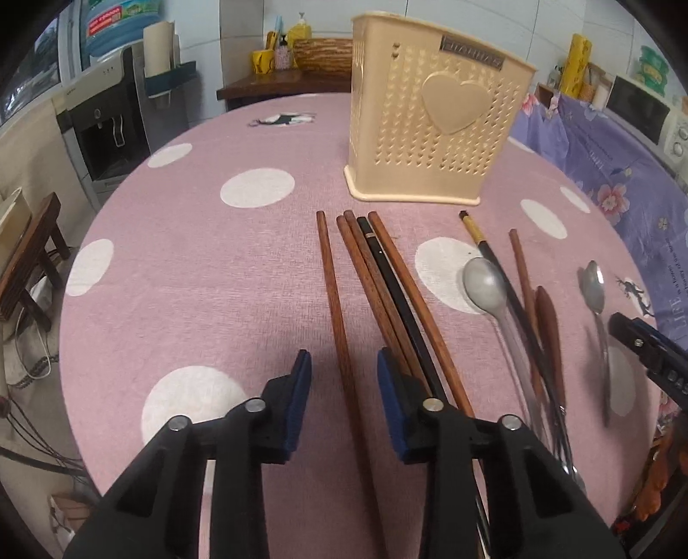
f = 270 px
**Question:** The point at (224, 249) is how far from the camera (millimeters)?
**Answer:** 176 mm.

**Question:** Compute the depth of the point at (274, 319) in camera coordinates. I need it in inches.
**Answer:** 5.8 in.

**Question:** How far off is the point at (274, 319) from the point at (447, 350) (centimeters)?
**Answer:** 10.0 cm.

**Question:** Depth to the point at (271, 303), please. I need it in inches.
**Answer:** 6.0 in.

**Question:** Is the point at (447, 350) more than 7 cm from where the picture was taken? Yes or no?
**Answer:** Yes.

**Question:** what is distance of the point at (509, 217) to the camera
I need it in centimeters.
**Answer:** 23.1 cm.

